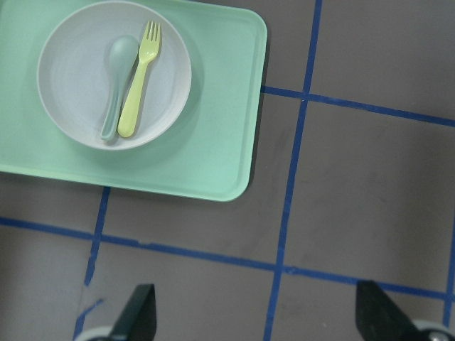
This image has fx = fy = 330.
Left/right offset of the plate seen at (73, 76) with respect to the end effector?
left 22.5 cm
Left/right offset of the fork seen at (149, 49) with respect to the end effector?
left 12.2 cm
How far up or down in the gripper frame must the TCP shift to be aligned with the plate seen at (73, 76)?
up 15.6 cm
how far forward along the approach axis is the fork seen at (149, 49) relative to the finger tips
around 30.6 cm
how much further does the gripper need to advance to be level with the plate seen at (73, 76)
around 30.0 cm
